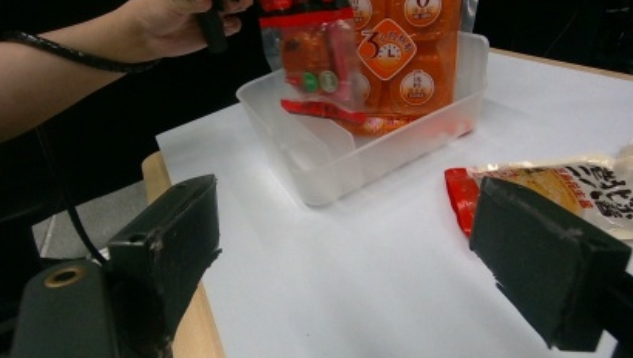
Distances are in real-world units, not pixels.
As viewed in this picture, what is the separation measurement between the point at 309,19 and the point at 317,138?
10.6 cm

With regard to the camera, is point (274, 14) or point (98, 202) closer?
point (274, 14)

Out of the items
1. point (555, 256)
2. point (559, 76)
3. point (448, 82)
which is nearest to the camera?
point (555, 256)

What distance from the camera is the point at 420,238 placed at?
0.271 meters

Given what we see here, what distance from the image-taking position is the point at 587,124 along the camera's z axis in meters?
0.337

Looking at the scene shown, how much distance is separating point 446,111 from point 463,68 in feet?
0.239

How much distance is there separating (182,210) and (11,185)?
0.489 metres

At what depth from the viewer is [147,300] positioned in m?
0.063

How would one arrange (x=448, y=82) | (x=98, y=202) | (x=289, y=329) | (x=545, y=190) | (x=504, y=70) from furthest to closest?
(x=98, y=202) → (x=504, y=70) → (x=448, y=82) → (x=545, y=190) → (x=289, y=329)

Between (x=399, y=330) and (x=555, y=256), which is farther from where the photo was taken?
(x=399, y=330)

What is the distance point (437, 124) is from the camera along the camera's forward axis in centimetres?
32.6

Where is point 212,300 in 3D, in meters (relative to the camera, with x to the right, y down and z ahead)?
(-0.083, 0.096, 0.265)

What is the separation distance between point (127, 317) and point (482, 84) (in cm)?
36.5

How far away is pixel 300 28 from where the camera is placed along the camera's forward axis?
0.281 meters

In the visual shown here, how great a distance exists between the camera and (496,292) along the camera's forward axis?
223 mm

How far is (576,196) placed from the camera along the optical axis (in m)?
0.250

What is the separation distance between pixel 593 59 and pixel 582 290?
1770mm

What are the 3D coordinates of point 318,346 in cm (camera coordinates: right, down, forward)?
(0.1, 11.0, 21.9)

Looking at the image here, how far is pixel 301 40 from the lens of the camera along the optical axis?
0.931 feet

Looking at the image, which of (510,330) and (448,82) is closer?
(510,330)

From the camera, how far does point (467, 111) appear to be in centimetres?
33.8

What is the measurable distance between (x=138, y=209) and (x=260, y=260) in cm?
143.3

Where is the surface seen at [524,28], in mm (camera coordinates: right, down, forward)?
(860, -624, 1394)
